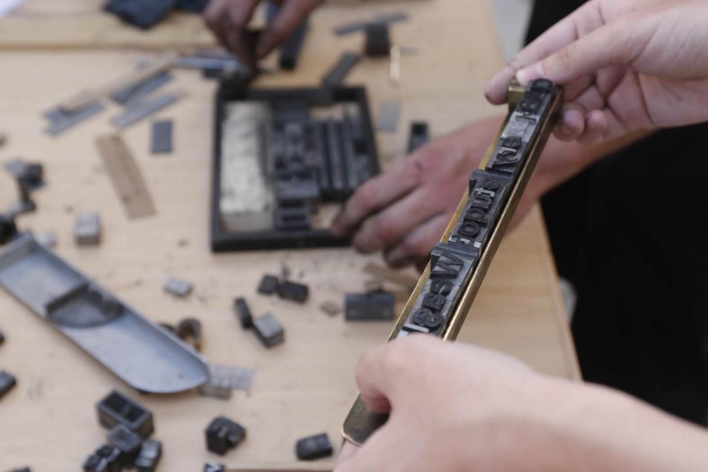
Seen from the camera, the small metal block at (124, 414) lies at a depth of 665 mm.
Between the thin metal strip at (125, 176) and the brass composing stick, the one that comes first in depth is the brass composing stick.
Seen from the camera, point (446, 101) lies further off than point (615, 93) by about 178 mm.
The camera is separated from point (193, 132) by 882 mm.
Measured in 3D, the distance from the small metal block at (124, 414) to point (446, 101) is 397 mm.
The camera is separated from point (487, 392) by 484 mm.
